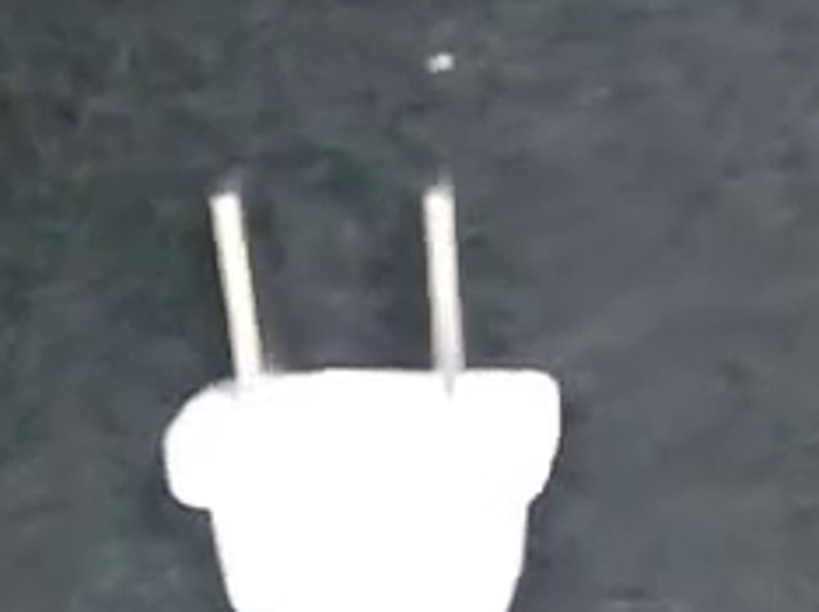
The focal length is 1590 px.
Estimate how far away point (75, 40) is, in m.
0.100
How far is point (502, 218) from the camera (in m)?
0.107
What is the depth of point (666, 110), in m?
0.105
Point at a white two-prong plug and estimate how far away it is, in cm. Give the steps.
Location: (365, 494)
Opposite edges: (179, 498), (519, 564)
Size in pixels = √((519 - 179)² + (564 - 498)²) = 346 px
True size ≈ 2.4 cm
Depth = focal length · true size / size in pixels = 1590 · 2.4 / 346 = 11.0 cm
